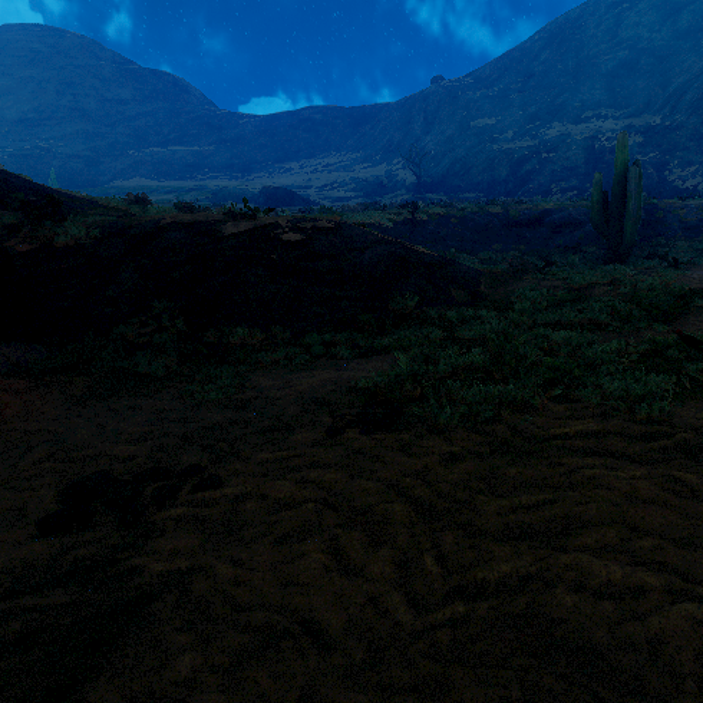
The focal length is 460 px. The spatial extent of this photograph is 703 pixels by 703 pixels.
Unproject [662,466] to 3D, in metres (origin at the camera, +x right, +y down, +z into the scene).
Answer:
(1.47, 0.54, 2.14)

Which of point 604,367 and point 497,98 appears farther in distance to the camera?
point 497,98

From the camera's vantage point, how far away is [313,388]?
14.3ft

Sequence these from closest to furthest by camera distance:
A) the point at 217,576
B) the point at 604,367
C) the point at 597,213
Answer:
the point at 217,576 → the point at 604,367 → the point at 597,213

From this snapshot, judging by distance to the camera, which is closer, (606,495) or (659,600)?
(659,600)

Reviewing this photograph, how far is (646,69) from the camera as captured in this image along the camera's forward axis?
57.6 m

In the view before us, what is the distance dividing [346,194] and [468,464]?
213 ft

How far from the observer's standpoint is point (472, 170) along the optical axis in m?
54.3

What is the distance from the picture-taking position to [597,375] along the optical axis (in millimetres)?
3685

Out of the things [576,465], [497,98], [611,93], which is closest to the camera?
[576,465]

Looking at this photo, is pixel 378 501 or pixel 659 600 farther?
pixel 378 501

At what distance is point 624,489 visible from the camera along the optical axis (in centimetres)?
196

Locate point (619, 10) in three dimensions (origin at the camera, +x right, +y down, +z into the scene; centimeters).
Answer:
(4120, -5243, 6767)

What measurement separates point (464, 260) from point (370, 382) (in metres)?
14.7

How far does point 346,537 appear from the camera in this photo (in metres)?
1.85

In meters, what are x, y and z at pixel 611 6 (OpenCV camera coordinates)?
(42.30, -56.01, 71.40)

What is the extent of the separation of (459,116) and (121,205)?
228ft

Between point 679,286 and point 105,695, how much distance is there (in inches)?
336

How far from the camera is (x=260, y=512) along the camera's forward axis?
215 cm

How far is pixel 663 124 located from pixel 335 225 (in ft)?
166

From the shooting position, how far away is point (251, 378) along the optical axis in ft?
16.8

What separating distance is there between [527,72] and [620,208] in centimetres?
7573

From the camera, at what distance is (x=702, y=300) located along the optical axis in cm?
623
